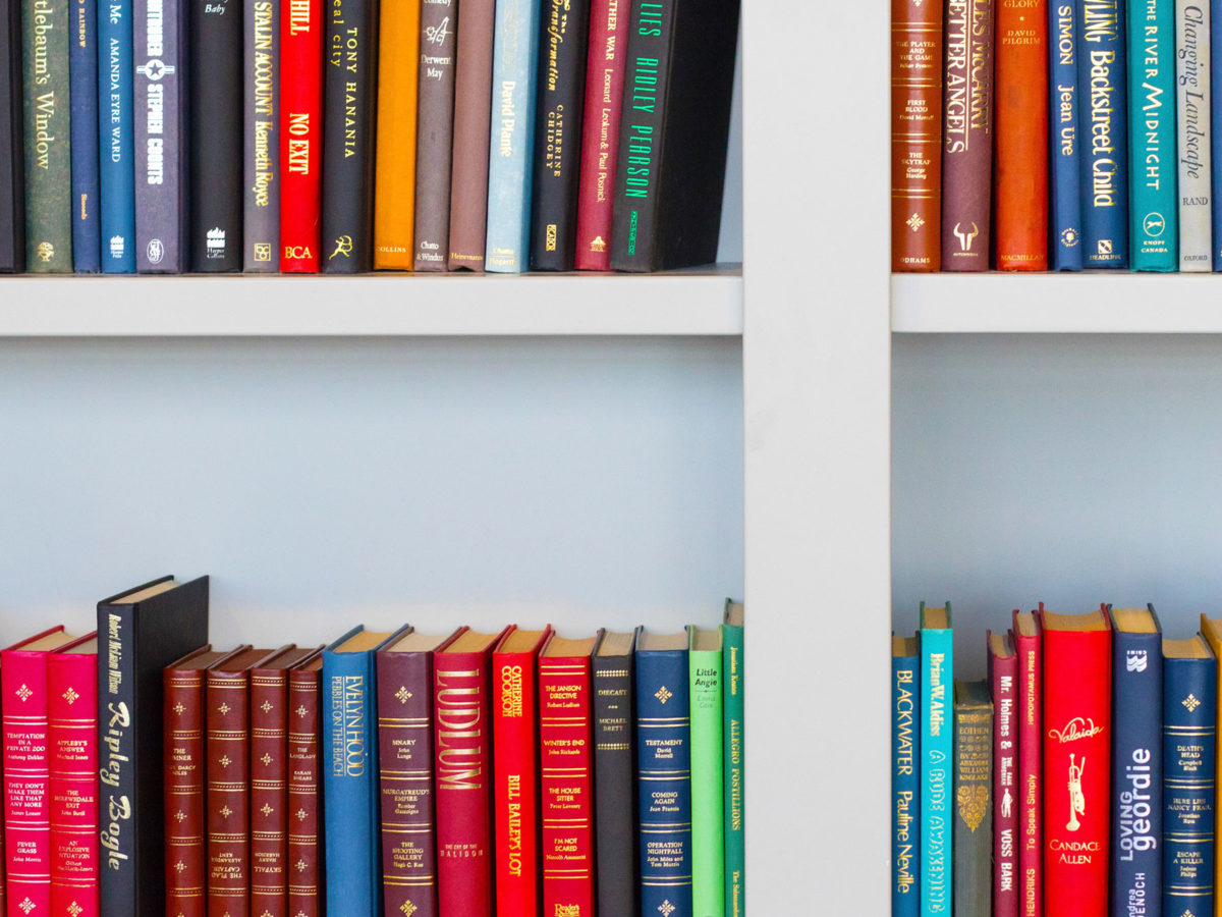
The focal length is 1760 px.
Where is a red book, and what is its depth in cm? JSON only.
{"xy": [567, 775], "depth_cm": 95.2}
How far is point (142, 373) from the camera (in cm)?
107.5
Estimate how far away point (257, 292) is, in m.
0.876
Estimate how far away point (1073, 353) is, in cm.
106.1
